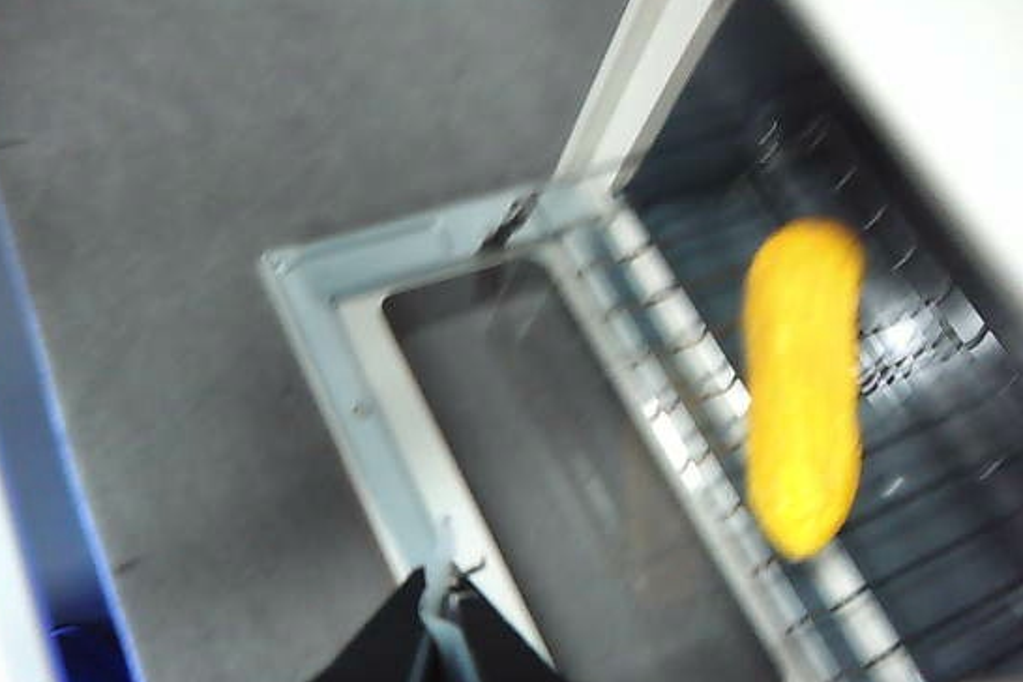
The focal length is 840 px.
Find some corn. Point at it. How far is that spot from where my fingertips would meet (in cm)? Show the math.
Where the fingertips would meet: at (439, 589), depth ~ 13.4 cm
Corn: at (804, 383), depth ~ 30.3 cm
Forward = object depth - fingertip depth = 30.3 - 13.4 = 16.9 cm
Right of the fingertips ~ 13.0 cm
Down from the fingertips ~ -4.1 cm
Distance = sqrt(forward**2 + right**2 + down**2) = sqrt(16.9**2 + 13.0**2 + (-4.1)**2) = 21.7 cm
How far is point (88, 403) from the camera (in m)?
0.37
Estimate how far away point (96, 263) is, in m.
0.40
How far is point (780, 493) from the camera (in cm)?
29.6
